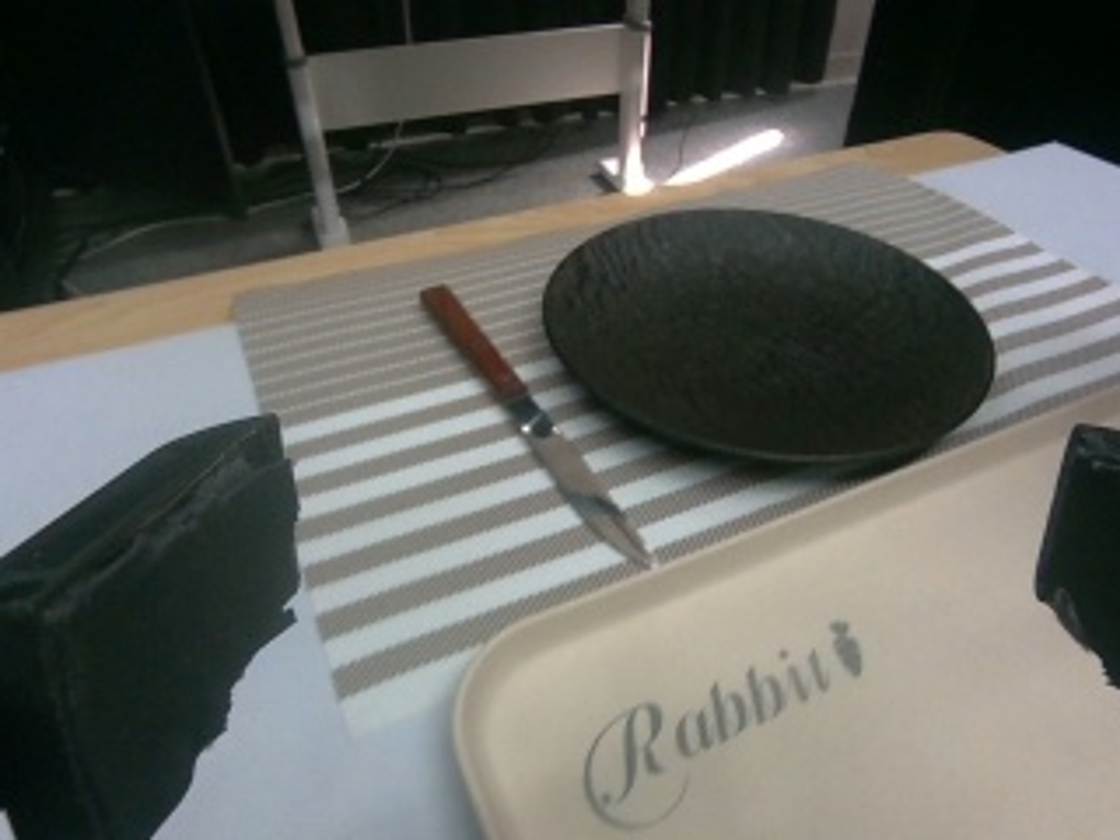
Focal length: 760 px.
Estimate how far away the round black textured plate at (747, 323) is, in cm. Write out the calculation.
True size ≈ 20.2 cm
Edges: (549, 292), (988, 380)
Apparent size = √((988 − 549)² + (380 − 292)²) = 448 px
Depth = focal length × true size ÷ apparent size = 760 × 20.2 ÷ 448 = 34.3 cm
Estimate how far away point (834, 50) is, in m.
2.65
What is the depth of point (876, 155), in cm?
63.1
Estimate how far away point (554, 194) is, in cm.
196.1
